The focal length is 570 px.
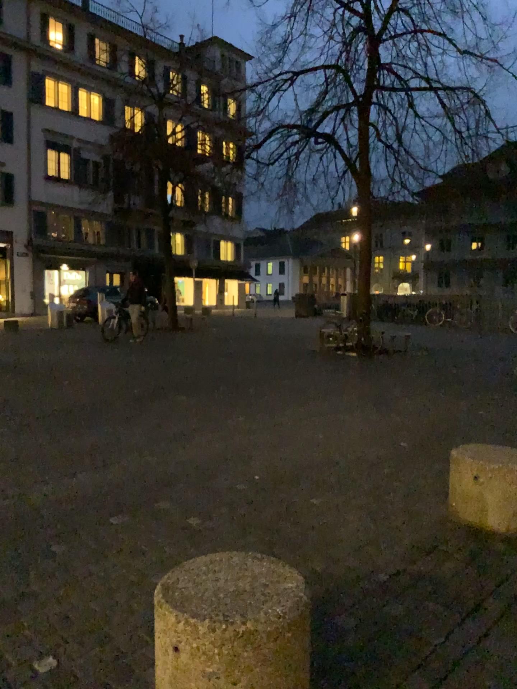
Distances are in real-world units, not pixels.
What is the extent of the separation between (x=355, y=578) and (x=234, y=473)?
1.70 metres

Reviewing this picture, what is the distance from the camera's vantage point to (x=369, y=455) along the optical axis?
486cm

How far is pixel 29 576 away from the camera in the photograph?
2.67 metres

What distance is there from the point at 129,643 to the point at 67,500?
1.62m

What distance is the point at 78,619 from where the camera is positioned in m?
2.33

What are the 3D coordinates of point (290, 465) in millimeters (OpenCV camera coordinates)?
(265, 1023, 4555)

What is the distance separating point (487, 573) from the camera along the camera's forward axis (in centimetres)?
283

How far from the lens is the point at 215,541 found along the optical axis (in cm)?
311

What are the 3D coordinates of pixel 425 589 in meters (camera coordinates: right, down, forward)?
(0.78, 1.17, 2.67)

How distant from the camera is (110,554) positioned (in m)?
2.92

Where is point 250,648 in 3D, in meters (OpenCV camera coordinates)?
(-0.02, 0.89, 1.64)

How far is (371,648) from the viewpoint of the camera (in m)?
2.21

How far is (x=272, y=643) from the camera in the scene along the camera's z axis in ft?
5.48

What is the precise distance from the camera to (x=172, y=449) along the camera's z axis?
4.93 meters

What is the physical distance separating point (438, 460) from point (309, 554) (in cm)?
211
